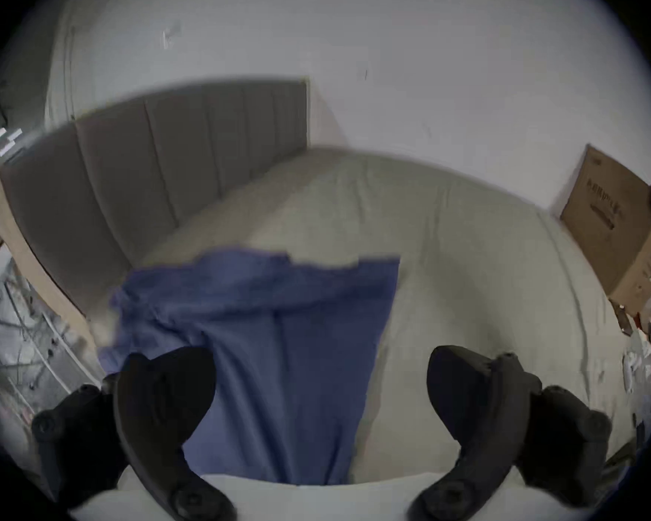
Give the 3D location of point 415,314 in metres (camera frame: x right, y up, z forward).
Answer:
(0.138, -0.083, 0.299)

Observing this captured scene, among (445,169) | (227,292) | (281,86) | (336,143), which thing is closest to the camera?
(227,292)

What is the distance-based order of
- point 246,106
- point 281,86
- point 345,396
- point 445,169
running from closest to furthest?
point 345,396, point 246,106, point 281,86, point 445,169

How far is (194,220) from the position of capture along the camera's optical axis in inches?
18.18

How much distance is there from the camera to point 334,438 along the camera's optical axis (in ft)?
0.59

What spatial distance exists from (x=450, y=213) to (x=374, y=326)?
42.7 centimetres

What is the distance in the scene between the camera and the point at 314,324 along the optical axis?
284 mm

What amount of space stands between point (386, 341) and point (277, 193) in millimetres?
463

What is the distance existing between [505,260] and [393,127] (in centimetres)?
78.9

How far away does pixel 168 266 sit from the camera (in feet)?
1.15

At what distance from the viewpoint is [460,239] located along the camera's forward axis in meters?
0.43

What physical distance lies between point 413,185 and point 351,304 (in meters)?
0.51

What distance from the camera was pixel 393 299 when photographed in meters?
0.32

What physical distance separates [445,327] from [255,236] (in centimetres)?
38.6

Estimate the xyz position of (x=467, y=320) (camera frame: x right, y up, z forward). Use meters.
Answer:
(0.231, -0.100, 0.288)

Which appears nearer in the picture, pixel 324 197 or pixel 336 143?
pixel 324 197

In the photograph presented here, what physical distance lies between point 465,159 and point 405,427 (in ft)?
3.53

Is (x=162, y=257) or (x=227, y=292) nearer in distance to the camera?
(x=227, y=292)

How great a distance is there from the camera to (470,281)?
0.35 metres

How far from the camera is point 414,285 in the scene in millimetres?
338

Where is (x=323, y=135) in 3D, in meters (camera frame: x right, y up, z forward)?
(-0.009, 0.668, 1.004)

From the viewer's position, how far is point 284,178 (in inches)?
24.76

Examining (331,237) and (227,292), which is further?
(331,237)
